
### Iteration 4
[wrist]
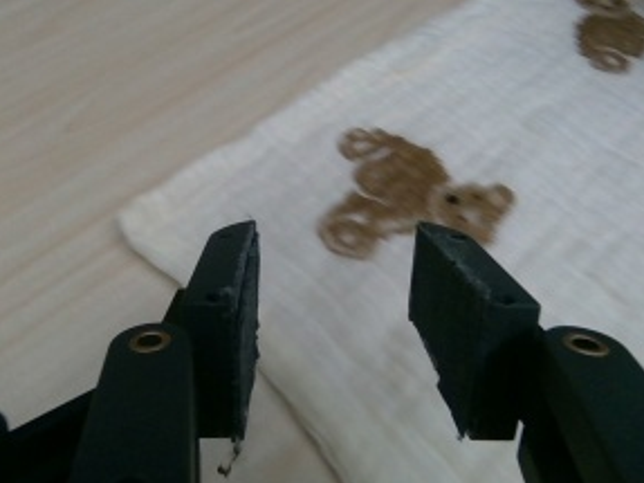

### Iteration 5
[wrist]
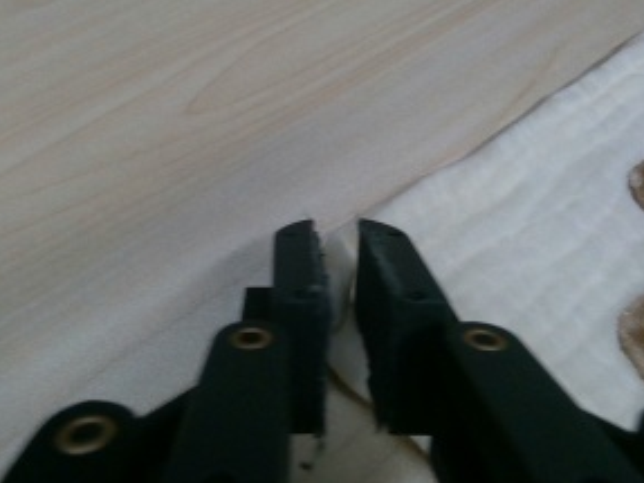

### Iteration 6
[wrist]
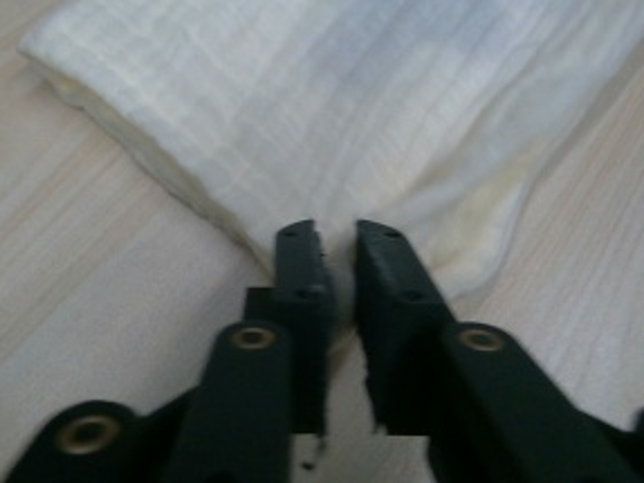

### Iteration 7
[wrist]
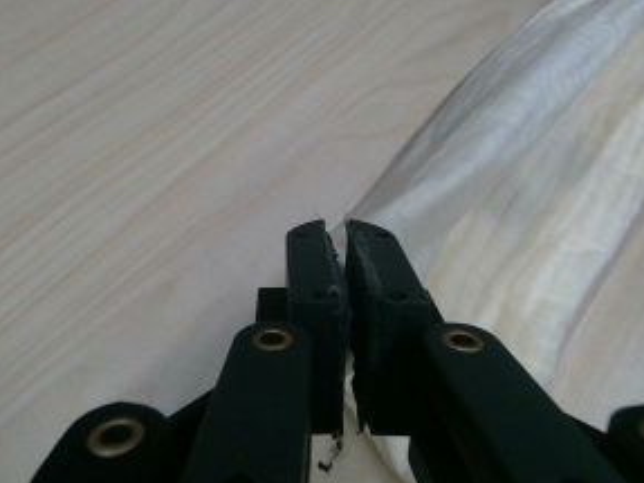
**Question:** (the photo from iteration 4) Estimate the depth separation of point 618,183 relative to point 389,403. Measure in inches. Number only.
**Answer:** 2.1

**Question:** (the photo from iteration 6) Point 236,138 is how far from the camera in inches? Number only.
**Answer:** 4.7

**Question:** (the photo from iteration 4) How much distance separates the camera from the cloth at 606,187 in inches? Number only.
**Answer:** 8.3

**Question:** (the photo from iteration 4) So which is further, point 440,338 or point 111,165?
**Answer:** point 111,165

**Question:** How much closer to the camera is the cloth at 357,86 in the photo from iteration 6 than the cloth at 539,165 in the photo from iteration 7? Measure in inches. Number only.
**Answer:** 2.8

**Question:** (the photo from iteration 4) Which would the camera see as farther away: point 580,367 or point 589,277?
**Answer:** point 589,277

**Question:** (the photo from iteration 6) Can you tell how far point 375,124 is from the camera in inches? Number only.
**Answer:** 4.9

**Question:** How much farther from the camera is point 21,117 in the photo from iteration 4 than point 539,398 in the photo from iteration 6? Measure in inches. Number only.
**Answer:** 5.9

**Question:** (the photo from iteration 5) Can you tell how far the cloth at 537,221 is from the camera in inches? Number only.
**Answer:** 5.1

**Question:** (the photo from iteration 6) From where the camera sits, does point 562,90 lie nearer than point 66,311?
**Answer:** no

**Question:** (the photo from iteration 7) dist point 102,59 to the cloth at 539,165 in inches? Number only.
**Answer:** 8.0

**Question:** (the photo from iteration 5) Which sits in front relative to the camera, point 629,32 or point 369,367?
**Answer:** point 369,367

